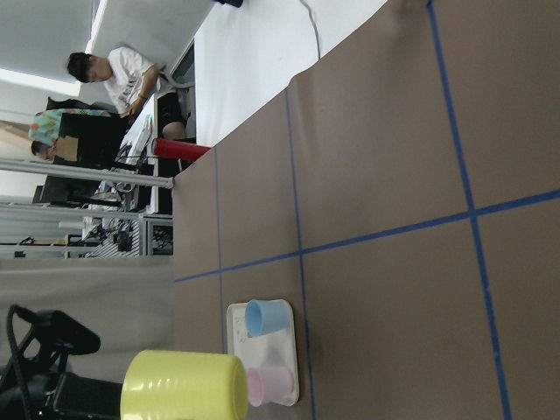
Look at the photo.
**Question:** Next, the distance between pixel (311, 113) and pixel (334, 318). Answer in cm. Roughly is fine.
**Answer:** 43

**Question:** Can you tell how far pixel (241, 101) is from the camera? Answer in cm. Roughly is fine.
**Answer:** 139

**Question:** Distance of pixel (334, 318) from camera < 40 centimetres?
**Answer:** Nope.

